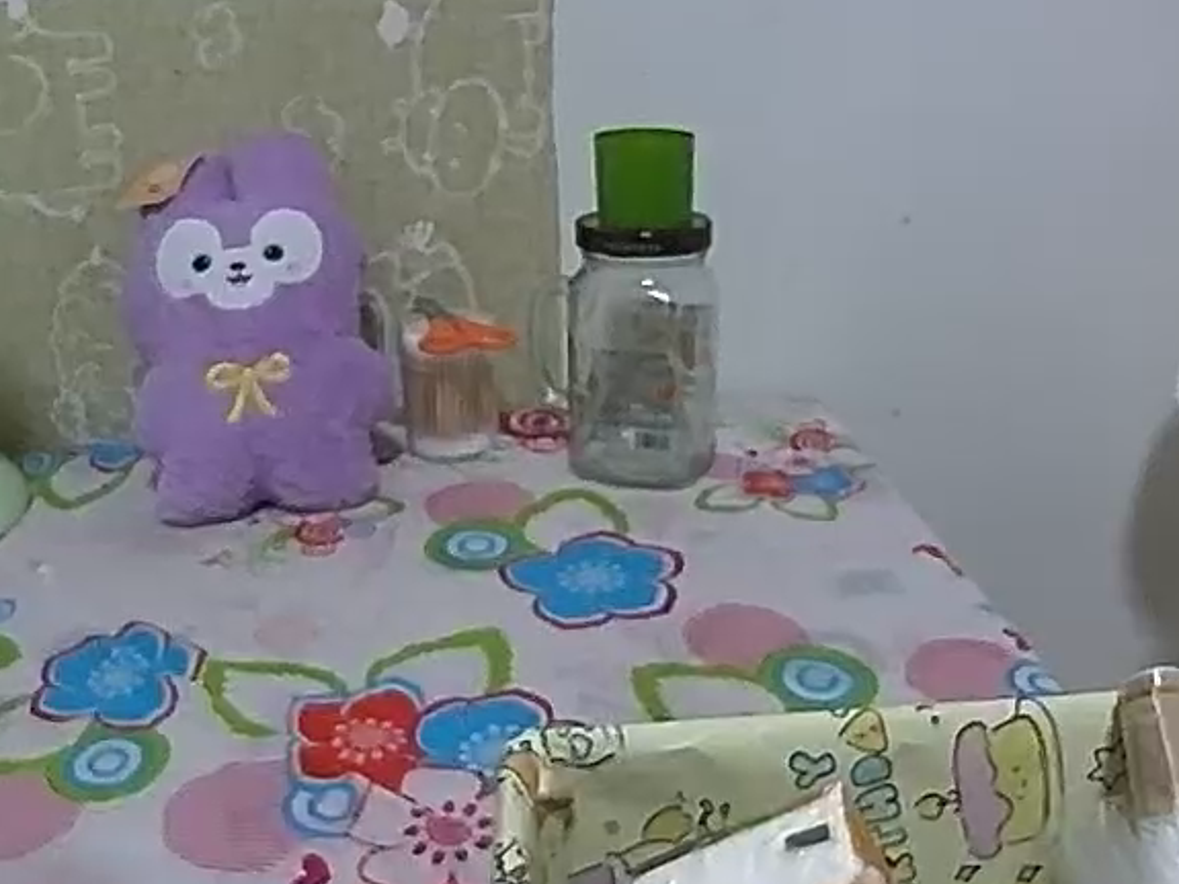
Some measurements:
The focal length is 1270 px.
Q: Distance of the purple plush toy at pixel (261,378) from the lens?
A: Close to 64.0 cm.
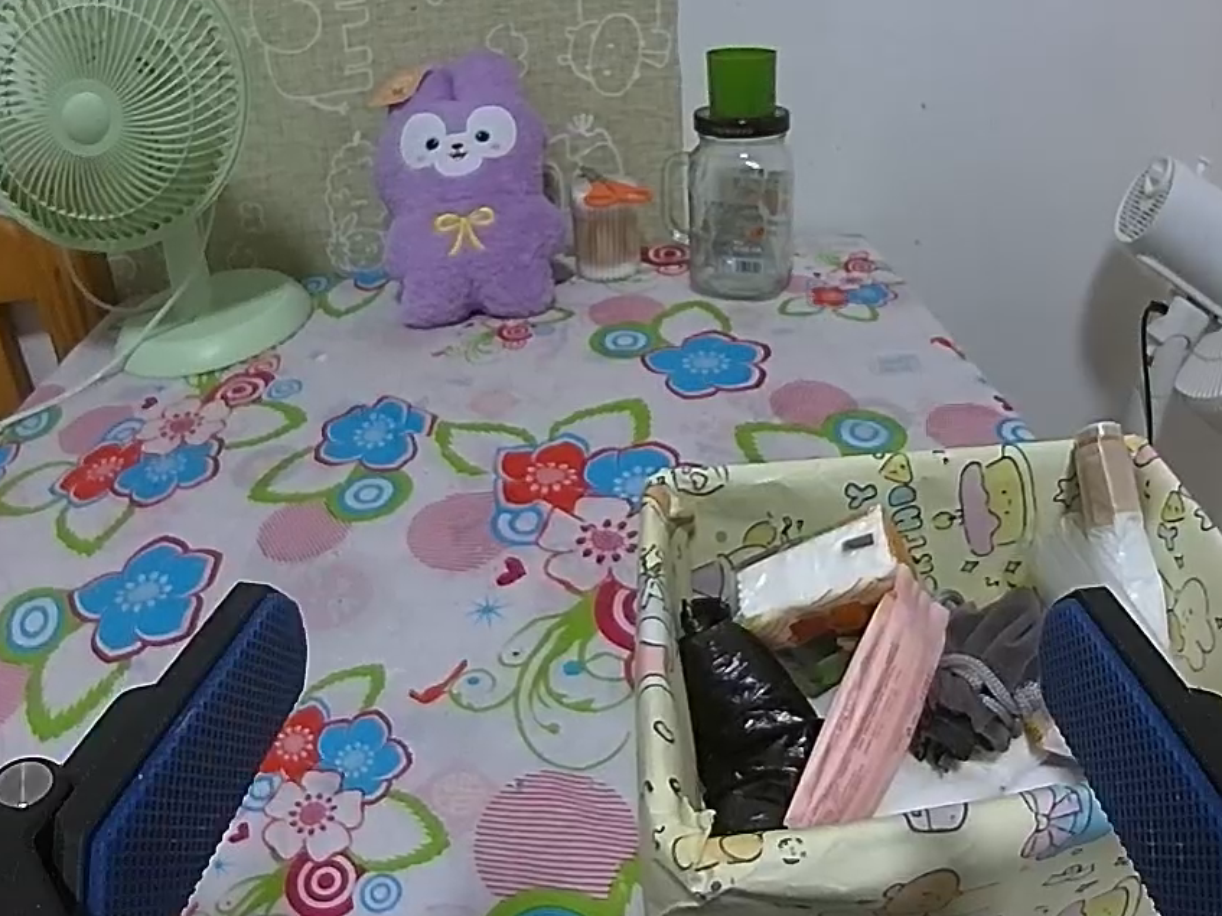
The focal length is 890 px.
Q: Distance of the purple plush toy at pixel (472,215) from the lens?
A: Close to 64.3 cm.
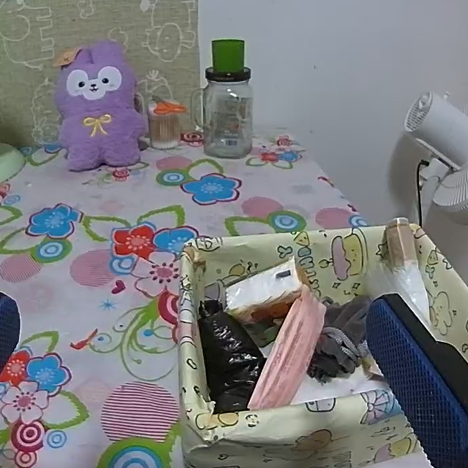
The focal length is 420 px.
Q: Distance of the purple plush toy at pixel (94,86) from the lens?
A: Close to 65.4 cm.
